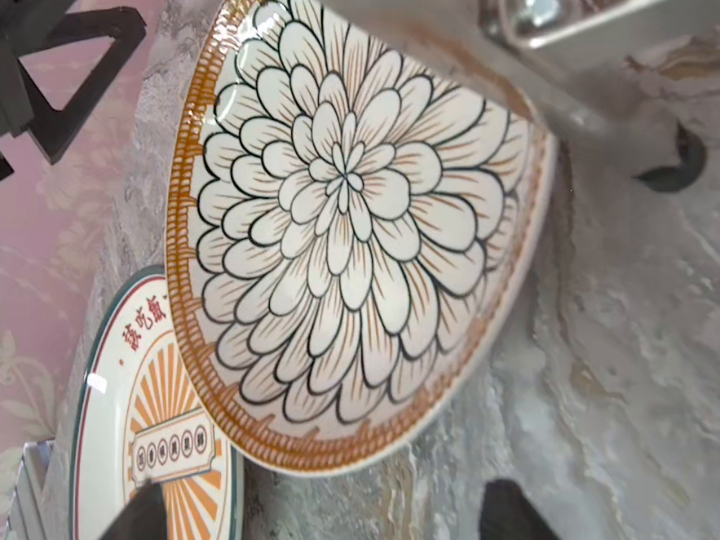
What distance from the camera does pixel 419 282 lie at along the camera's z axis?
0.19m

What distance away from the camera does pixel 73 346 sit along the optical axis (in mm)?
531

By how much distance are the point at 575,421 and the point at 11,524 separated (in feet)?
1.87

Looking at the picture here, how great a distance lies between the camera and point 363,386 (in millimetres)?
194

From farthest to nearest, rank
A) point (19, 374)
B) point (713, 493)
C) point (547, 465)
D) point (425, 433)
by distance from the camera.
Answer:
point (19, 374) → point (425, 433) → point (547, 465) → point (713, 493)

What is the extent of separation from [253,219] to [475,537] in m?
0.20

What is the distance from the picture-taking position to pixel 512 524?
0.281 ft

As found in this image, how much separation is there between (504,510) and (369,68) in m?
0.18

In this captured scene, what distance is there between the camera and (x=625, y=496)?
5.88 inches

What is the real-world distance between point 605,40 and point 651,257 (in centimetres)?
8.7

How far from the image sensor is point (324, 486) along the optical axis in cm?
22.9

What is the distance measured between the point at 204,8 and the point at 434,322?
0.936 feet

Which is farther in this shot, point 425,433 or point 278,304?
point 278,304

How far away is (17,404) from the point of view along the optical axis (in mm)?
513

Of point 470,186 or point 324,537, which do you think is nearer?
point 470,186

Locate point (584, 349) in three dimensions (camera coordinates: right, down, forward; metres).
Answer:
(0.060, 0.019, 0.158)

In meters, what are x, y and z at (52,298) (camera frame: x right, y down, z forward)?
(-0.289, 0.023, 0.502)

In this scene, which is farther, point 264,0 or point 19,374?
point 19,374

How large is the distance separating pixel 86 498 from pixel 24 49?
0.954 feet

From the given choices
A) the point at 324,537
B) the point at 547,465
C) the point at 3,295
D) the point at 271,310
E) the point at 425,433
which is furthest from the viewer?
the point at 3,295

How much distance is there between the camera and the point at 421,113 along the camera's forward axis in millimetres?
202

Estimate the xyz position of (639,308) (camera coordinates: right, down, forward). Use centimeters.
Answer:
(7.1, 0.8, 14.9)

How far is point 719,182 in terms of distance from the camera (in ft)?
0.45
